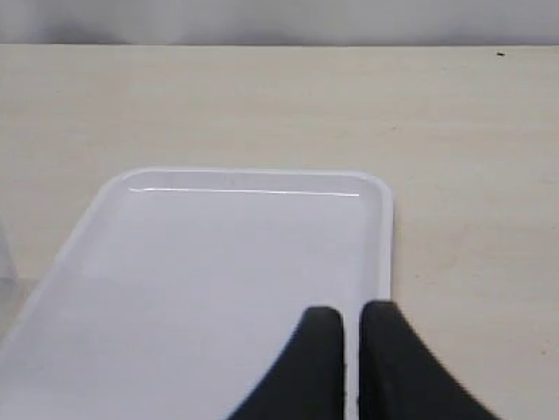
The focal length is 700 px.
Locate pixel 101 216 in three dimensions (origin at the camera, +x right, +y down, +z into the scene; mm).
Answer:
(-114, 4, 460)

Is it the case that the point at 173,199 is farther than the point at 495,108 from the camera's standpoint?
No

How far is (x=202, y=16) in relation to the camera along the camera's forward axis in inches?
27.60

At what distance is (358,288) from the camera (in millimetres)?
393

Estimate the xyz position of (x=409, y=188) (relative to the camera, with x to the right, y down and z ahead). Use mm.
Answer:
(89, -15, 476)

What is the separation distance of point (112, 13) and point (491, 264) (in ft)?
1.59

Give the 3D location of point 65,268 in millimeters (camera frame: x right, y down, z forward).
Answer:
(-123, 34, 417)

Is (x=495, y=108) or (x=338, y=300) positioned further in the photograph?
(x=495, y=108)

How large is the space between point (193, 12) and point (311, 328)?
0.64 meters

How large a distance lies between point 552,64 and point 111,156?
0.40 meters

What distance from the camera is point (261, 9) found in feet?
2.25

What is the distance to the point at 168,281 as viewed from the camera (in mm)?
411

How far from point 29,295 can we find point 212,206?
12.4cm

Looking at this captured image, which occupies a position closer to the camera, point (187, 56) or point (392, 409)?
point (392, 409)

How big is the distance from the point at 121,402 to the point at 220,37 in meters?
0.46

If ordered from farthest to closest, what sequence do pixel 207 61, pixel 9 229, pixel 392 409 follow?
pixel 207 61 → pixel 9 229 → pixel 392 409

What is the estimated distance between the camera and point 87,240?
1.447 ft

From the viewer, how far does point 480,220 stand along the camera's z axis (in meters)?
0.44

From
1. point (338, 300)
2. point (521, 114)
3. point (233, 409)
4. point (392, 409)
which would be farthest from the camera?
point (521, 114)

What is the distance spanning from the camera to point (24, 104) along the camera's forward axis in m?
0.62

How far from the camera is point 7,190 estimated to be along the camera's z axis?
509 millimetres

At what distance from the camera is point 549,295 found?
37.8 cm

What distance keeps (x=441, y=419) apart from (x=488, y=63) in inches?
23.96
